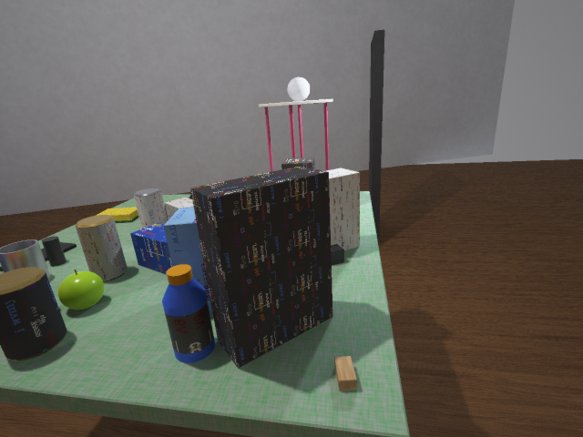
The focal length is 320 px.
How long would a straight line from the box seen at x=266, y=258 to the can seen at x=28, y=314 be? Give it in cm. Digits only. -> 33.4
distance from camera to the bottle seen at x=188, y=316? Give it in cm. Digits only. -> 39.5
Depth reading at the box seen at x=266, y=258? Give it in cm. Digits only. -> 38.6
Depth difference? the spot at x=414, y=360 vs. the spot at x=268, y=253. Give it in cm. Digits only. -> 85.9
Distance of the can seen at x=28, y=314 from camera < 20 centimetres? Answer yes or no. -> no
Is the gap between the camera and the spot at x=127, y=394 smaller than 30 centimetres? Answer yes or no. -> no
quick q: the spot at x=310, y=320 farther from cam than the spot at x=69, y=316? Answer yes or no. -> no
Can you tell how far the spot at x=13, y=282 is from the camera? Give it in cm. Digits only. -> 42.5
